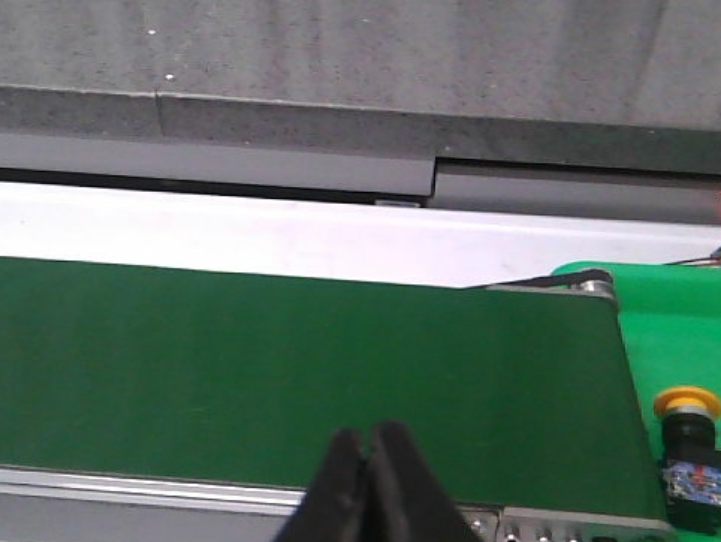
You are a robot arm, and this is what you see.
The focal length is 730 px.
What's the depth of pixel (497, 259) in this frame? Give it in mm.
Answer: 577 mm from the camera.
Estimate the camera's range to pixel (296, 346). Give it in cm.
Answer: The depth is 40.9 cm.
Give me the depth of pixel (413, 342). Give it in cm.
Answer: It's 41.3 cm away.
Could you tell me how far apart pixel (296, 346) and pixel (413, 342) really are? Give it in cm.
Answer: 6.5 cm or so.
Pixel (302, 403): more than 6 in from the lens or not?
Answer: Yes
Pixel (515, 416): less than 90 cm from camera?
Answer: Yes
